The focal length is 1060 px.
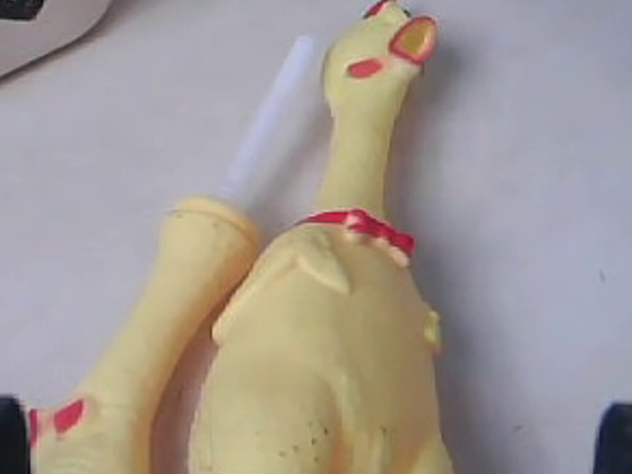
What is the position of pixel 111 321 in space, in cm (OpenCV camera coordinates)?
(-8.4, 3.5, 44.0)

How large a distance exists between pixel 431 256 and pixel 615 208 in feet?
0.273

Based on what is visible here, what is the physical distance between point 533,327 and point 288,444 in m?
0.142

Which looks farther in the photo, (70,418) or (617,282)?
(617,282)

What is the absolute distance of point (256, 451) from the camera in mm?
325

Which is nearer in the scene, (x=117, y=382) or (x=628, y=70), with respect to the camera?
(x=117, y=382)

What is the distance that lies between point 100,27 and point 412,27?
0.167 meters

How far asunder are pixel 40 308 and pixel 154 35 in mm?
163

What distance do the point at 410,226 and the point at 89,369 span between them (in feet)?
0.482

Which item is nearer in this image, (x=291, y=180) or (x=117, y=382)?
(x=117, y=382)

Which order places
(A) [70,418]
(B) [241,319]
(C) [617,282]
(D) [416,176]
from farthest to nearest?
1. (D) [416,176]
2. (C) [617,282]
3. (A) [70,418]
4. (B) [241,319]

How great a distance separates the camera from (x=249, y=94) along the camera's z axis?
1.672 feet

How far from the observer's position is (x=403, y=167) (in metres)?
0.479

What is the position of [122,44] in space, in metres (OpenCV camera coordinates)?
(-0.098, -0.097, 0.533)

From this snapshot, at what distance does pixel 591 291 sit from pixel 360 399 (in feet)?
0.454

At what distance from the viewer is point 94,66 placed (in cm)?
52.5

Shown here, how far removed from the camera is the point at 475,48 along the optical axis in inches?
20.46

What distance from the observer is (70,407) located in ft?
1.282

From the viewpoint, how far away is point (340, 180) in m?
0.429

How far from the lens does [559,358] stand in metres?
0.421

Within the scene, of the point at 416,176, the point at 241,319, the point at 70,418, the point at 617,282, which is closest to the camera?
the point at 241,319

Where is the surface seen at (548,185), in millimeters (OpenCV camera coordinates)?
(102, -23, 469)

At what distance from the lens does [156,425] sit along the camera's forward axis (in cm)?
41.1
